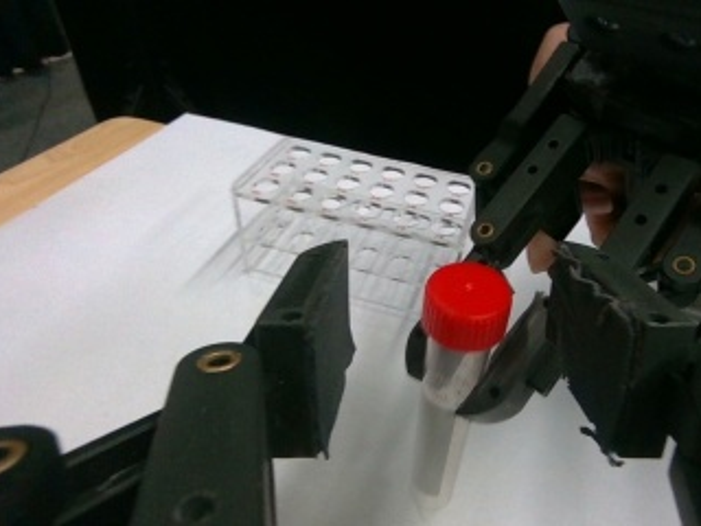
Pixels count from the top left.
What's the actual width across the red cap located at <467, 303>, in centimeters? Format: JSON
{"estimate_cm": 2.0}
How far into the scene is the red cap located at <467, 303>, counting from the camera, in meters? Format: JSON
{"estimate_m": 0.111}
